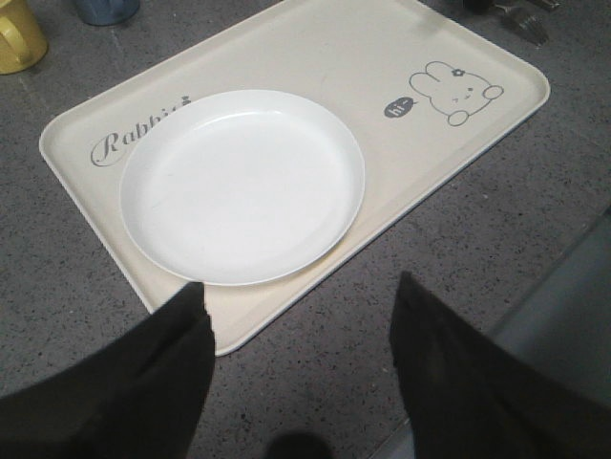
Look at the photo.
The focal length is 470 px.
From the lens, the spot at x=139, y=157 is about 15 inches away.
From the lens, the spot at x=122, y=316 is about 12 inches away.
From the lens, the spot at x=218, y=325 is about 12 inches away.
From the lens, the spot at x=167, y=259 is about 13 inches away.
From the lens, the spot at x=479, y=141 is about 15 inches away.
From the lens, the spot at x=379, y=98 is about 17 inches away.
